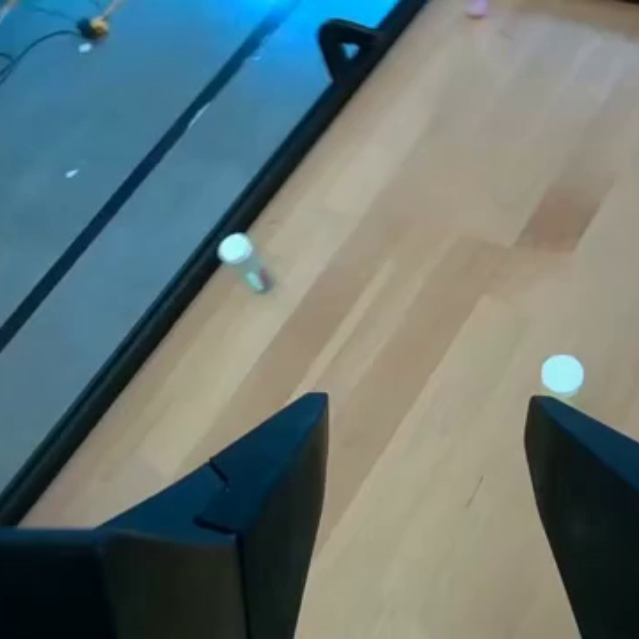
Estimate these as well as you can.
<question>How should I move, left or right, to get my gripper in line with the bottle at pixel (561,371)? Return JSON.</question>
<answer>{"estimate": "right"}</answer>
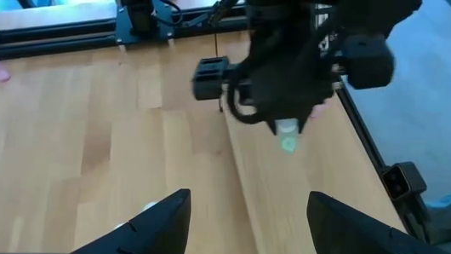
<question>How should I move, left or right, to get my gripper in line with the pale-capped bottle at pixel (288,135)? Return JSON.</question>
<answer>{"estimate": "right"}</answer>
